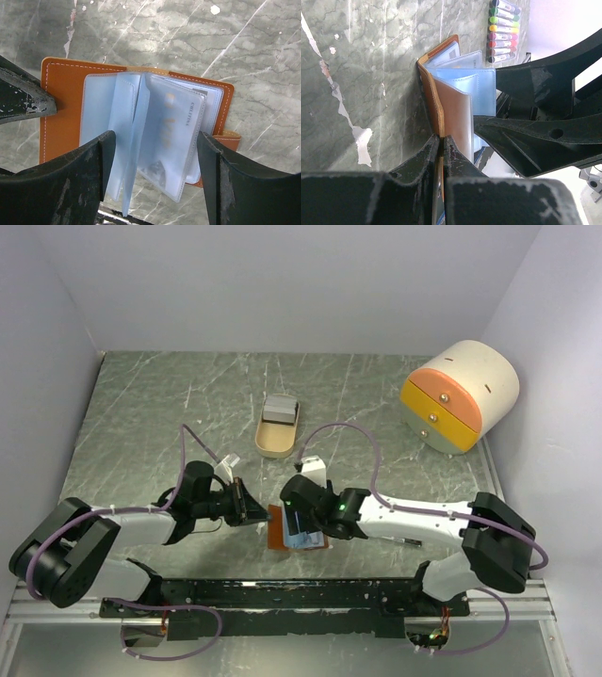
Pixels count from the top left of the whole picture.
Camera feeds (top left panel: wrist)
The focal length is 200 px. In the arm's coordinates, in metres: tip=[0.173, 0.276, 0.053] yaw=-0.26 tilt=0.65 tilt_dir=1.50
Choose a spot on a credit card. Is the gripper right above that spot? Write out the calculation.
Credit card: pixel (172, 126)
Where the gripper would land: (157, 133)
Offset right in the image: about 0.012 m
Offset up in the image: about 0.007 m
Image right, in the arm's axes = (cos(yaw), sin(yaw)) = (cos(-0.26), sin(-0.26)) = (0.966, -0.257)
Image up, in the arm's axes = (-sin(yaw), cos(yaw)) = (0.257, 0.966)
Move = offset right * image right + offset up * image up = 0.012 * (0.966, -0.257) + 0.007 * (0.257, 0.966) = (0.013, 0.004) m
Target = tip + move = (0.173, 0.276) + (0.013, 0.004) = (0.186, 0.280) m
Length of the move = sqrt(0.013^2 + 0.004^2) = 0.014 m
Lined up (within 0.02 m)? 0.014 < 0.02, so yes
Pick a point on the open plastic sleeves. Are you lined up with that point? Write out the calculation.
Open plastic sleeves: pixel (101, 103)
Where the gripper would land: (157, 133)
Offset right in the image: about -0.038 m
Offset up in the image: about 0.024 m
Image right, in the arm's axes = (cos(yaw), sin(yaw)) = (cos(-0.26), sin(-0.26)) = (0.966, -0.257)
Image up, in the arm's axes = (-sin(yaw), cos(yaw)) = (0.257, 0.966)
Move = offset right * image right + offset up * image up = -0.038 * (0.966, -0.257) + 0.024 * (0.257, 0.966) = (-0.031, 0.033) m
Target = tip + move = (0.173, 0.276) + (-0.031, 0.033) = (0.142, 0.309) m
Length of the move = sqrt((-0.031)^2 + 0.033^2) = 0.045 m
Lined up (within 0.02 m)? 0.045 >= 0.02, so no
